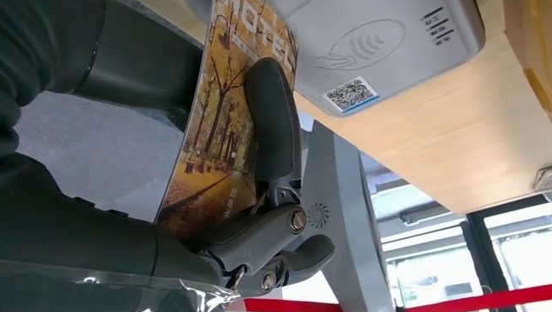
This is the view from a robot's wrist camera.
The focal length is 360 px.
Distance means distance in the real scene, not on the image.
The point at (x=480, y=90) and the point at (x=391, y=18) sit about 6in from each other.
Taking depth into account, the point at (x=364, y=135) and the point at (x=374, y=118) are 1in apart.
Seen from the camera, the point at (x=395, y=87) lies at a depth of 7in.
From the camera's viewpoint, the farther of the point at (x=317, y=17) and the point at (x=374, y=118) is the point at (x=374, y=118).
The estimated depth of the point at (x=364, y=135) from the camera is 11in.
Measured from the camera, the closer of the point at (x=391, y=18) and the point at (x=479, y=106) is the point at (x=391, y=18).
